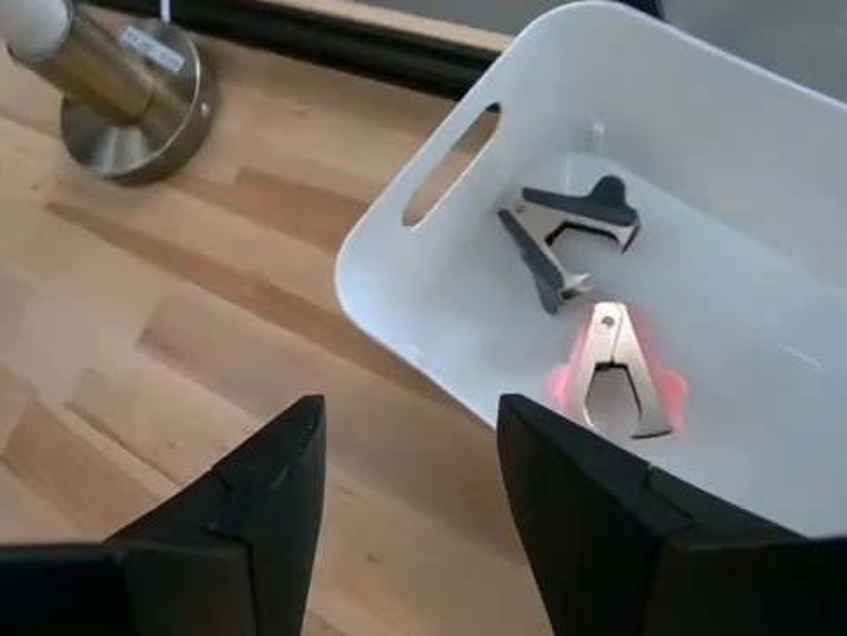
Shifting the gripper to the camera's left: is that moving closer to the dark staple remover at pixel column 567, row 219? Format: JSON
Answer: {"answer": "no"}
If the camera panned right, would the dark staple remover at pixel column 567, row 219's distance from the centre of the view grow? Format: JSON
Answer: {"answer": "no"}
